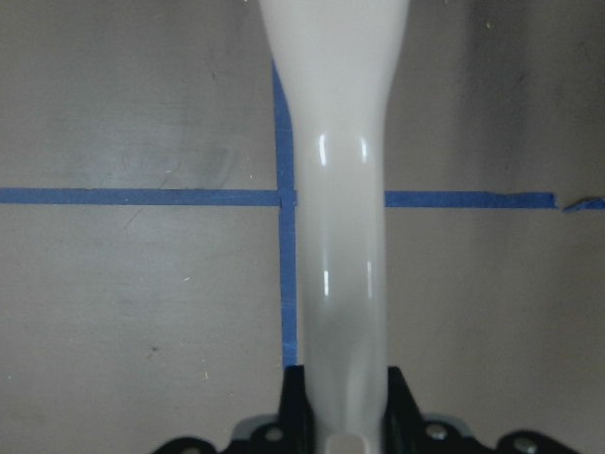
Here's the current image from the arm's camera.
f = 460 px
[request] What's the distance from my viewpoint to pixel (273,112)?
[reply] 0.252 m
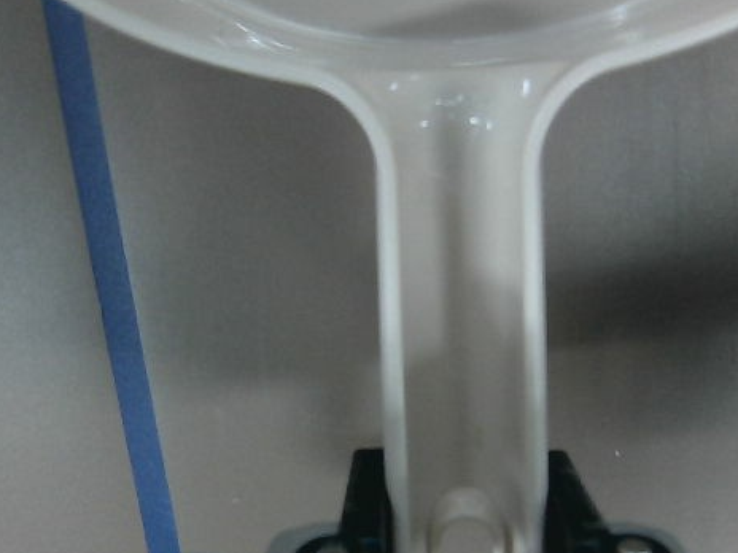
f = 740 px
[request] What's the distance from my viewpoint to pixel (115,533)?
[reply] 0.227 m
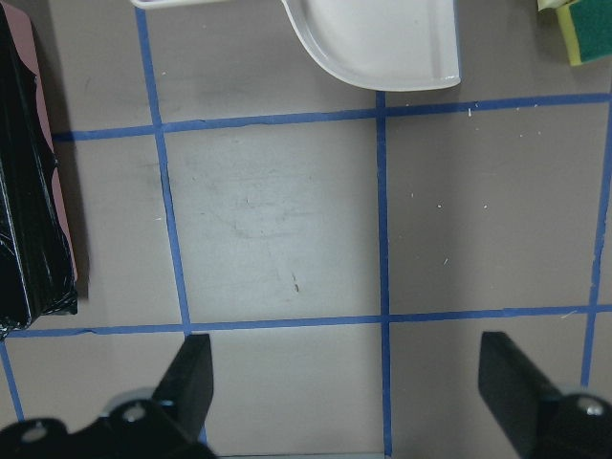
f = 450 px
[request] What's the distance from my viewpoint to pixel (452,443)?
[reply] 0.571 m
